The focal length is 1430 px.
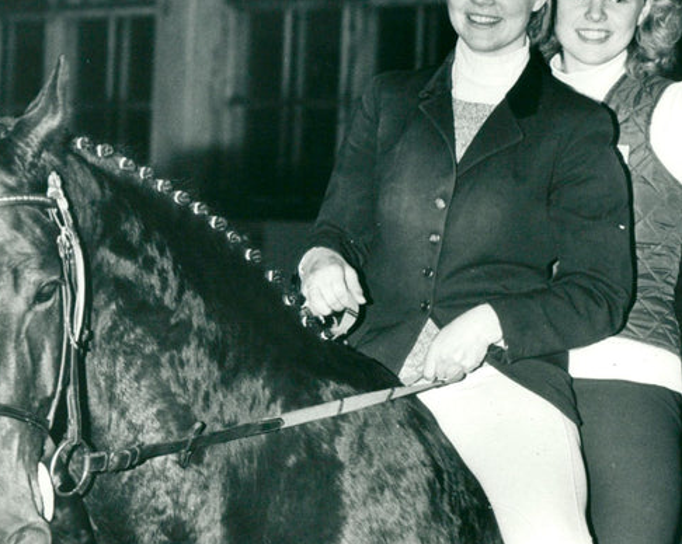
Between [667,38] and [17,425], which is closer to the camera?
[17,425]

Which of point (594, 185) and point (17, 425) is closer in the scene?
point (17, 425)

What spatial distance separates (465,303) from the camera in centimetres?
281

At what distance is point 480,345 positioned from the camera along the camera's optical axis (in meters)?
2.61

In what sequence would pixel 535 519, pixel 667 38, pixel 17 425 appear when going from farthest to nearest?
pixel 667 38 → pixel 535 519 → pixel 17 425

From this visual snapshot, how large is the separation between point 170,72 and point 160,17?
0.31m

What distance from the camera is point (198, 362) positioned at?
103 inches

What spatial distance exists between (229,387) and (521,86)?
85cm

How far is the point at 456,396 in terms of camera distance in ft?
9.31

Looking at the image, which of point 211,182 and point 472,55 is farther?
point 211,182

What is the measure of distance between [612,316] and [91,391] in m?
0.98

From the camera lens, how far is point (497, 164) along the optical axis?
2809mm

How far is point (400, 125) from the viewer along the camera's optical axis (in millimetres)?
2961

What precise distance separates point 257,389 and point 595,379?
30.4 inches

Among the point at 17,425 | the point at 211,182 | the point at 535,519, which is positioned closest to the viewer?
the point at 17,425

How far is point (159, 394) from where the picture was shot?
257cm

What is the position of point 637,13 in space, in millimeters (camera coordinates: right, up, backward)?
(690, 602, -3285)

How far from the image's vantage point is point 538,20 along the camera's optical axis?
9.93 ft

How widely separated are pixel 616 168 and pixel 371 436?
0.71 m

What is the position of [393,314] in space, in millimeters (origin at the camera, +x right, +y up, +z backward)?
(107, -87, -2912)

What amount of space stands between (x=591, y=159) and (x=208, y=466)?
94cm

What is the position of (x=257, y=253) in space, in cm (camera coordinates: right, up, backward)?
(-17, 4, -283)

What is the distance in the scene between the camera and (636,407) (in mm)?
2964
